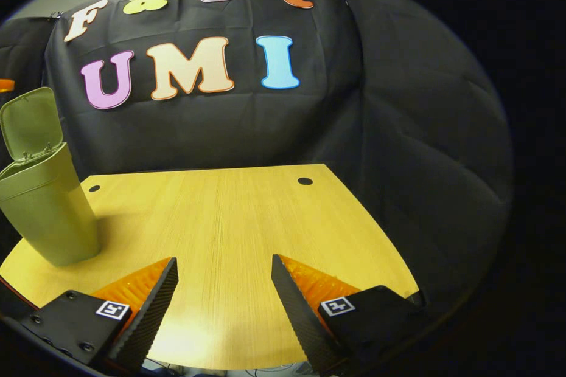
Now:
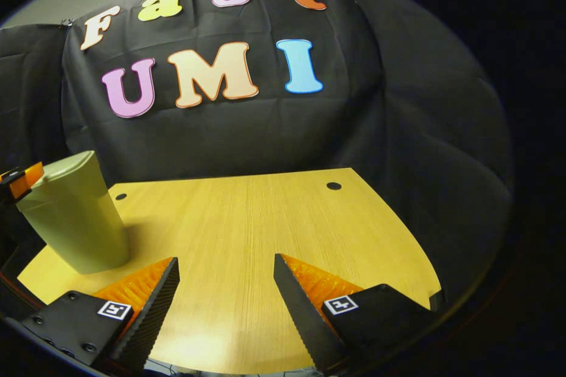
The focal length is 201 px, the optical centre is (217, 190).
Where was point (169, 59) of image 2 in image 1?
[148, 52]
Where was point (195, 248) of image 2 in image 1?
[163, 241]
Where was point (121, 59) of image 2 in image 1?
[101, 52]
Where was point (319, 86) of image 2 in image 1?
[295, 82]
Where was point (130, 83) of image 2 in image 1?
[108, 75]
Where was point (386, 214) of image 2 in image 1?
[357, 210]
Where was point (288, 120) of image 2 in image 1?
[262, 115]
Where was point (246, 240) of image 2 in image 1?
[214, 233]
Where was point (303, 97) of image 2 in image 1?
[279, 93]
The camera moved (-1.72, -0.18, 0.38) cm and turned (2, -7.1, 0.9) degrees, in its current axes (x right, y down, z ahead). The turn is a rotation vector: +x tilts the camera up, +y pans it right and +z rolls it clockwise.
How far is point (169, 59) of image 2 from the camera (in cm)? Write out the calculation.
Match in image 1: (148, 52)
Lens distortion: too large to triangulate
Depth by eye ≈ 68.0 cm
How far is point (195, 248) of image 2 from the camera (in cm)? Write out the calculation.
Match in image 1: (163, 241)
Lens distortion: too large to triangulate
Depth by eye ≈ 45.4 cm
